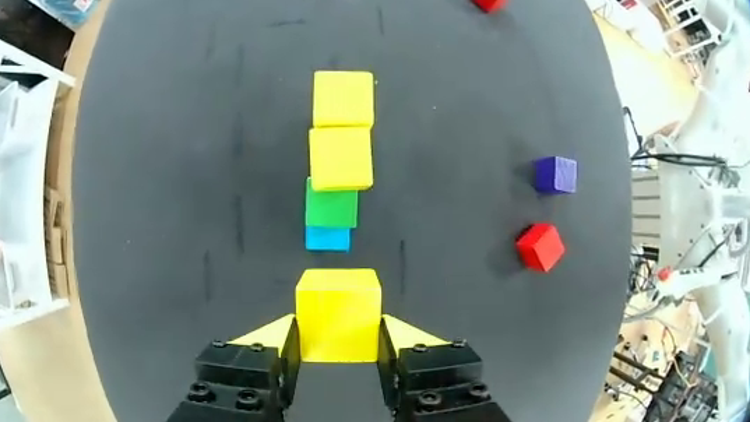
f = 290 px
Q: Any idea how wide the small bright-yellow cube at (341, 155) is? Use a full sentence.
A: The small bright-yellow cube at (341, 155) has a width of 1.2 inches.
Q: Which lies at the greater depth: the small bright-yellow cube at (341, 155) or the purple cube at (555, 172)? Use a full sentence.
A: Checking the small bright-yellow cube at (341, 155) against the purple cube at (555, 172), the farther from the camera turns out to be the purple cube.
Q: Taking depth into account, what's the distance between the small bright-yellow cube at (341, 155) and the red cube at (539, 246)? Use a full sentence.
A: The Euclidean distance from the small bright-yellow cube at (341, 155) to the red cube at (539, 246) measures 7.3 inches.
